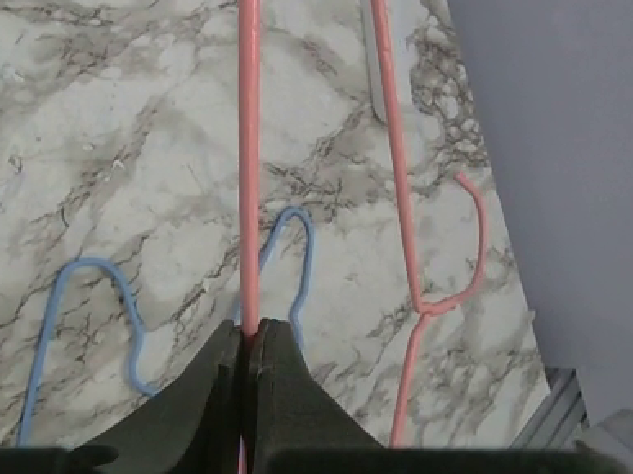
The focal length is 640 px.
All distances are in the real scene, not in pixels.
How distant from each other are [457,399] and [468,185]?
203mm

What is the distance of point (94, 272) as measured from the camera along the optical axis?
34.1 centimetres

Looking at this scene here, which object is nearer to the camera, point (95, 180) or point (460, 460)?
point (460, 460)

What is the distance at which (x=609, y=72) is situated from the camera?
601mm

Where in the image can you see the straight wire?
(249, 98)

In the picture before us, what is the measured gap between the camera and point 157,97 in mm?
379

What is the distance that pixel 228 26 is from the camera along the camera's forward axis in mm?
423

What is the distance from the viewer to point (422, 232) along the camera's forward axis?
22.36 inches

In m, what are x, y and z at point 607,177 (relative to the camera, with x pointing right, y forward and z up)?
(0.282, 0.637, 0.058)

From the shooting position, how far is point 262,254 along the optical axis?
425mm

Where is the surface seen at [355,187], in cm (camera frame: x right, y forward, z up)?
(3.0, 50.6, 3.9)

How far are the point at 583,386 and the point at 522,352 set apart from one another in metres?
0.117

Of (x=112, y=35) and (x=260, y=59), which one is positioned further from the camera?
(x=260, y=59)

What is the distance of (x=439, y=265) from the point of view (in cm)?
58.2

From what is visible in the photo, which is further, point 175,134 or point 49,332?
point 175,134

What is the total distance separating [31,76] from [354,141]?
25.5 centimetres

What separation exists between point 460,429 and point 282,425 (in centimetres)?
54.5

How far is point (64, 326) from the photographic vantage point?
326 mm
